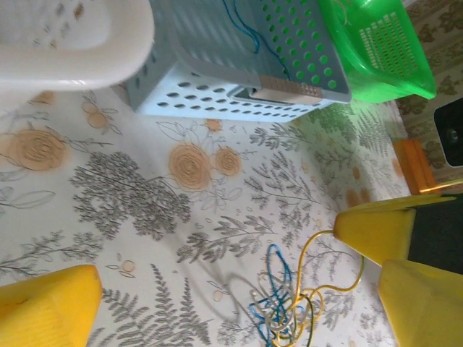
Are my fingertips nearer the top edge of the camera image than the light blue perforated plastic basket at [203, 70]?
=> No.
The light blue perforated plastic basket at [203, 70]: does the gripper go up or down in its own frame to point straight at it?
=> up
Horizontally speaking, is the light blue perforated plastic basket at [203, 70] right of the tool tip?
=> No.
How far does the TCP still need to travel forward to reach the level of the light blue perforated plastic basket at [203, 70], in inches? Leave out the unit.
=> 3.8
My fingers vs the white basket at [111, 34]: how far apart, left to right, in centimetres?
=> left by 4.7
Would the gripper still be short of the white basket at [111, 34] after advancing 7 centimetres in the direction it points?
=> No.
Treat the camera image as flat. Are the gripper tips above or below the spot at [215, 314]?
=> Above.
